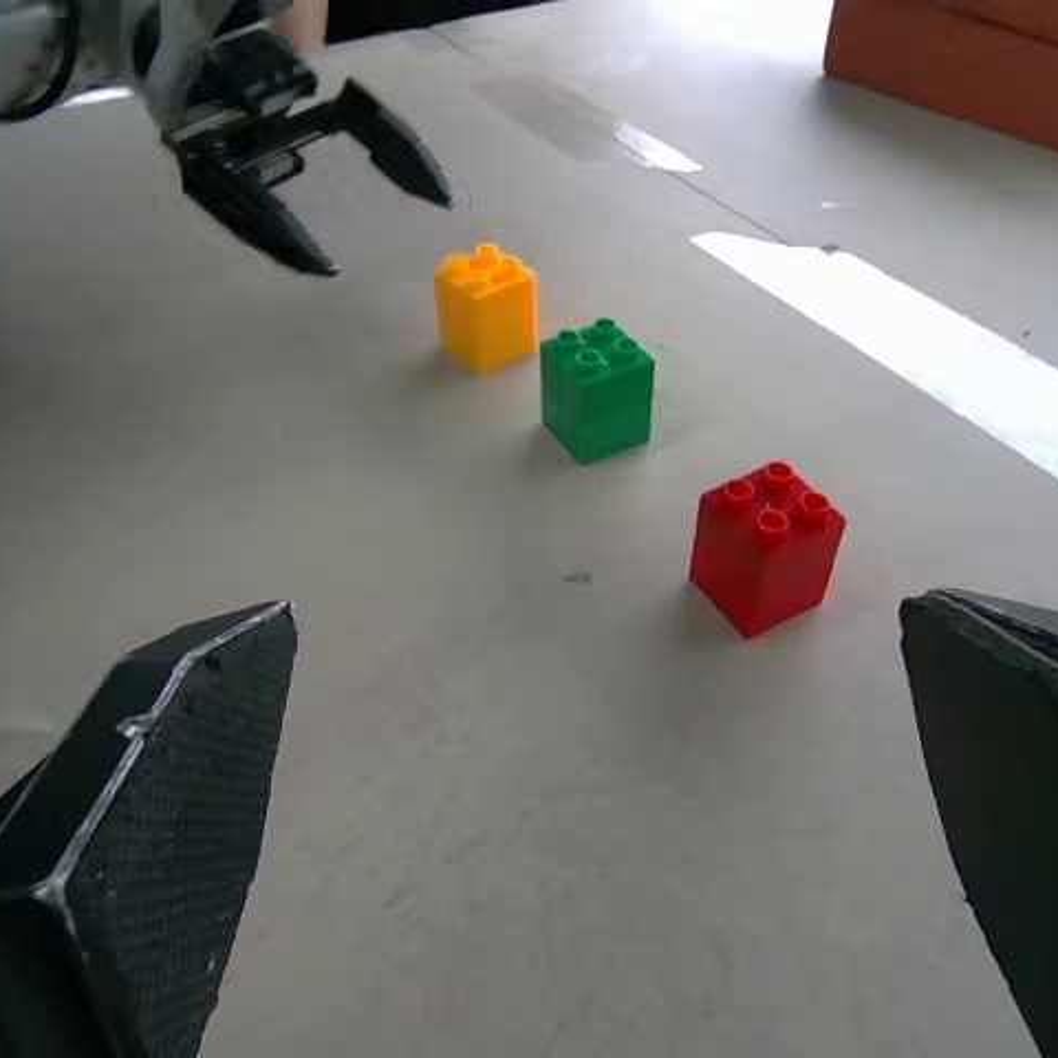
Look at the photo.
Q: Under the rule 'ignore the red cube @ (768, 530) unless it is the nearer of it and the yellow cube @ (488, 318) to the lens', is the red cube @ (768, 530) ignored?
A) no B) yes
A: A) no
Q: Which side of the red cube @ (768, 530), left or right in the image, would need padding to protect it from a sideways knock against the yellow cube @ (488, 318)?
A) left B) right
A: A) left
Q: With a barrier placed midway between the red cube @ (768, 530) and the yellow cube @ (488, 318), which side of it in the image, left or right, would the arm reach to grab the red cube @ (768, 530)?
A) left B) right
A: B) right
Q: With a gradient filter shading the lower part of the frame, which of the yellow cube @ (488, 318) or the red cube @ (768, 530) receives heavier shading?
A) the yellow cube B) the red cube
A: B) the red cube
